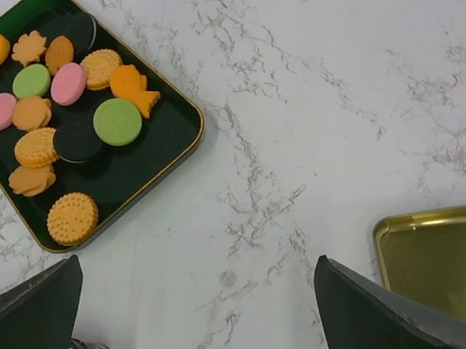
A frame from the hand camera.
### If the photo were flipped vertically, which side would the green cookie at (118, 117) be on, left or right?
Left

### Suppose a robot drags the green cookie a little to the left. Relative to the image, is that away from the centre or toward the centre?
Away from the centre

